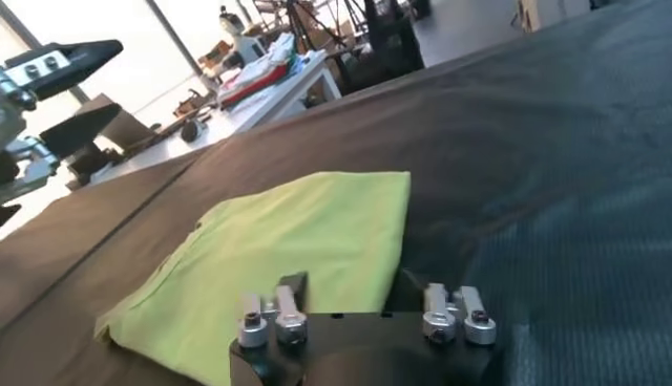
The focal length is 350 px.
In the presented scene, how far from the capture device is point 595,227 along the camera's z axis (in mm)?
193

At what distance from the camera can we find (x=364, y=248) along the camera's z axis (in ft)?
0.84

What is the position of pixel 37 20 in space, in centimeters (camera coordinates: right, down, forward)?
(-256.3, -152.1, 293.2)

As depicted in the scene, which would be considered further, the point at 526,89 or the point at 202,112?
the point at 202,112

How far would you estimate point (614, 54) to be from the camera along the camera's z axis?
1.023 ft

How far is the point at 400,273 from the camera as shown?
246 millimetres

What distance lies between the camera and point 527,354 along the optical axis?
0.16 m

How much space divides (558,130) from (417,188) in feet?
0.39

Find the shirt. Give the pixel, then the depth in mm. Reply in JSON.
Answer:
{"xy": [306, 236], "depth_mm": 283}

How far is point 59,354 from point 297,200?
32.8 centimetres

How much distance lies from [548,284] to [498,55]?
0.35 meters

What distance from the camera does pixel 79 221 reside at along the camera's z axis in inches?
34.29

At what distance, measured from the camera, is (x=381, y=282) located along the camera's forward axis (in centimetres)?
23.7

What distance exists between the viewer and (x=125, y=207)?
776 millimetres

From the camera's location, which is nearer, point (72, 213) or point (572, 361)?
point (572, 361)

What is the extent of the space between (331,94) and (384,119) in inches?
33.32

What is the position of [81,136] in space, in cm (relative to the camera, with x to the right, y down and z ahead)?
(-17.7, -4.3, 23.7)

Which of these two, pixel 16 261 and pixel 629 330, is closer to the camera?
pixel 629 330
